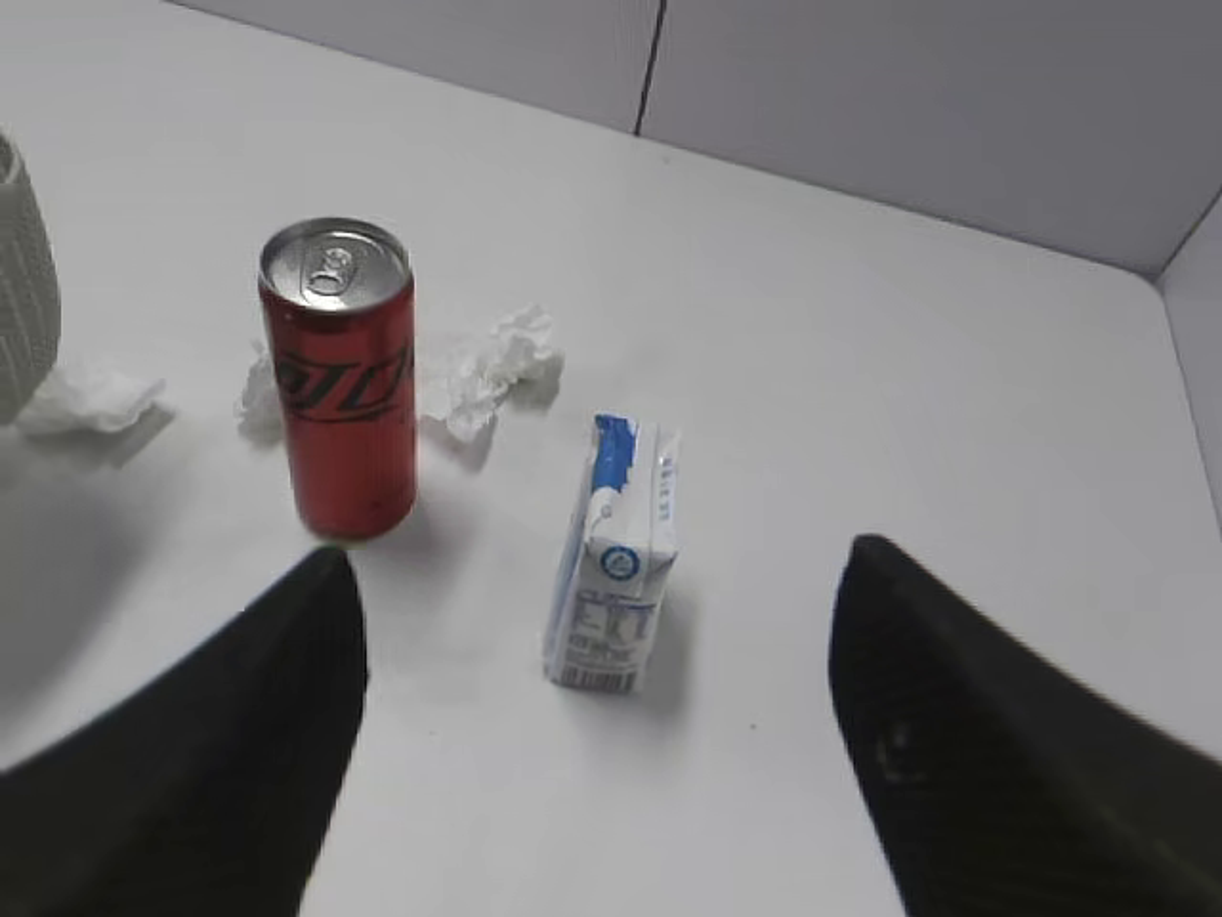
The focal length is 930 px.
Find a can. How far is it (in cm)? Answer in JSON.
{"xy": [337, 285], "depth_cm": 33.4}
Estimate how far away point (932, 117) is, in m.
0.626
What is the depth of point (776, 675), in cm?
40.8
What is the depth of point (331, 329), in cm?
32.9
